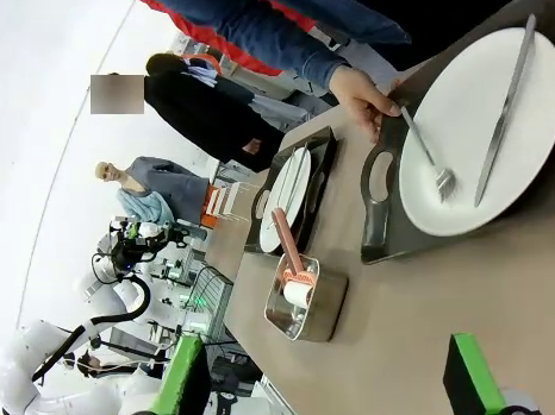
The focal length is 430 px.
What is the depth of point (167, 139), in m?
4.321
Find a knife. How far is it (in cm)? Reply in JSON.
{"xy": [496, 142], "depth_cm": 42.6}
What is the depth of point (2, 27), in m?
3.158
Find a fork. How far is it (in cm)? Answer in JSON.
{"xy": [446, 177], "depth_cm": 47.7}
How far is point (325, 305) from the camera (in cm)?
60.5
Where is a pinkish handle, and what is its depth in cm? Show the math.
Position in the image: (279, 217)
Edges: (276, 208), (298, 273)
Apparent span = sqrt((298 - 276)^2 + (273 - 208)^2) = 69 px
Actual span ≈ 10.6 cm
Depth = focal length * actual span / apparent span = 430 * 10.6 / 69 = 66.1 cm
